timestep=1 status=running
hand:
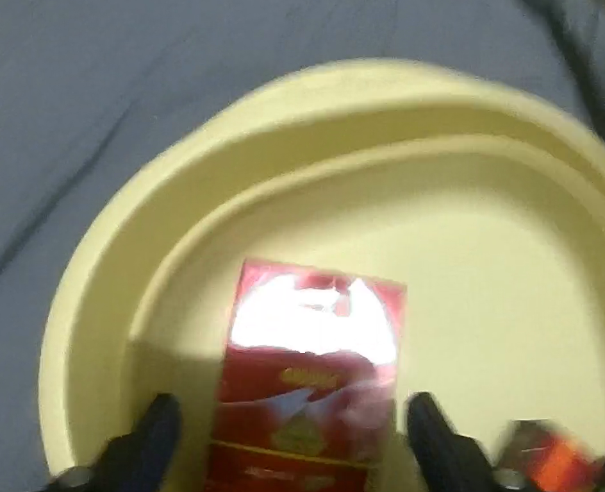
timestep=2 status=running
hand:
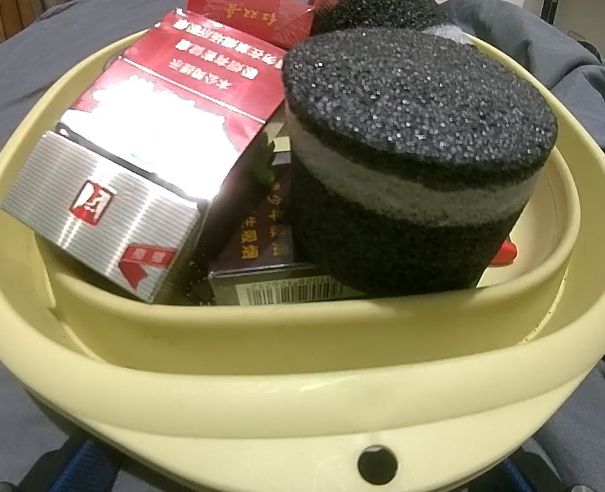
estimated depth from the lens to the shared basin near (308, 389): 5.3 centimeters
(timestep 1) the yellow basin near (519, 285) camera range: 14.3 centimeters
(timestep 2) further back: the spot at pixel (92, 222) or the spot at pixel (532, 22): The spot at pixel (532, 22)
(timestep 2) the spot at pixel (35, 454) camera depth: 9.0 centimeters
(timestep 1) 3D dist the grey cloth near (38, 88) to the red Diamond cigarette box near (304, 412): 22.9 centimeters
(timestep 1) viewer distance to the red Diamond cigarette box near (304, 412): 11.9 centimeters
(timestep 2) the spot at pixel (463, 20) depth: 35.5 centimeters
